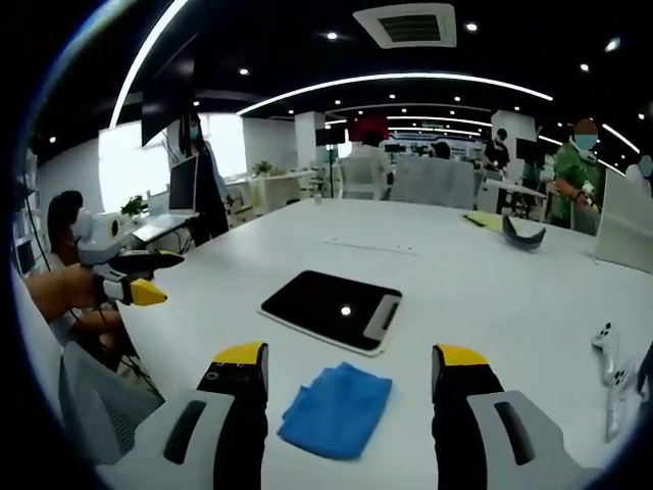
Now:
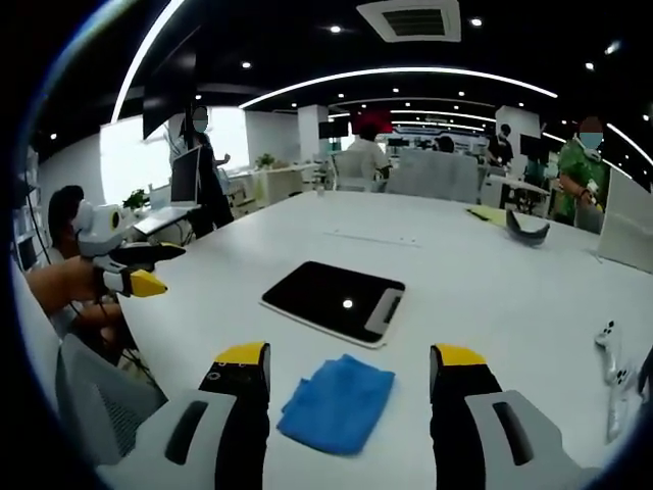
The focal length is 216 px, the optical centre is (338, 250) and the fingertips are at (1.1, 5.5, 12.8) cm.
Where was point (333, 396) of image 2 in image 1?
[332, 402]
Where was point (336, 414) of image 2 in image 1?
[335, 420]
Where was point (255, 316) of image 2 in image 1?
[254, 324]
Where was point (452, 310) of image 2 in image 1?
[449, 316]
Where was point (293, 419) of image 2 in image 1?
[293, 425]
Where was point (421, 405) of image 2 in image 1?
[419, 410]
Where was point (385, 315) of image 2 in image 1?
[383, 322]
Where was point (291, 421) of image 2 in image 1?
[291, 427]
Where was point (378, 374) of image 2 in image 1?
[375, 381]
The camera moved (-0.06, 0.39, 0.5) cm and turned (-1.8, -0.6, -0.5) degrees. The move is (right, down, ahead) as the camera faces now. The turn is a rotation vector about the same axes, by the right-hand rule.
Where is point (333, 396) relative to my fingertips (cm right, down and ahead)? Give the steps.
In image 1: (332, 402)
Lens distortion: too large to triangulate
Depth by eye ≈ 19.9 cm
Right of the camera ≈ -0.6 cm
Down from the camera ≈ 16.2 cm
From the fingertips = (right, down, depth) - fingertips = (-0.6, 16.2, 19.9) - (1.1, 5.5, 12.8) = (-1.7, 10.7, 7.1) cm
Between the fingers? no
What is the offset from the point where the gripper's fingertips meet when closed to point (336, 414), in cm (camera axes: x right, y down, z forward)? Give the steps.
In image 1: (335, 420)
Lens distortion: too large to triangulate
Depth by eye ≈ 17.7 cm
Right of the camera ≈ -0.3 cm
Down from the camera ≈ 17.2 cm
From the fingertips = (right, down, depth) - fingertips = (-0.3, 17.2, 17.7) - (1.1, 5.5, 12.8) = (-1.4, 11.7, 4.9) cm
Between the fingers? no
